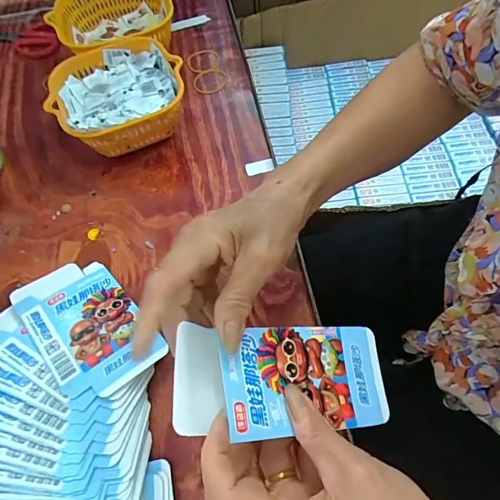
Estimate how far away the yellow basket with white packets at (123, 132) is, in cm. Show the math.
Edge pixels: (45, 99), (183, 98)
True span ≈ 16.0 cm
Span in pixels = sqrt((183 - 45)^2 + (99 - 98)^2) = 138 px
Focal length ≈ 370 px
Distance = focal length * true span / span in pixels = 370 * 16.0 / 138 = 42.9 cm
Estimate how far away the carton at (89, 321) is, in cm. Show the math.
Edge pixels: (52, 271), (123, 385)
True span ≈ 11.9 cm
Span in pixels = sqrt((123 - 52)^2 + (385 - 271)^2) = 134 px
Distance = focal length * true span / span in pixels = 370 * 11.9 / 134 = 32.9 cm
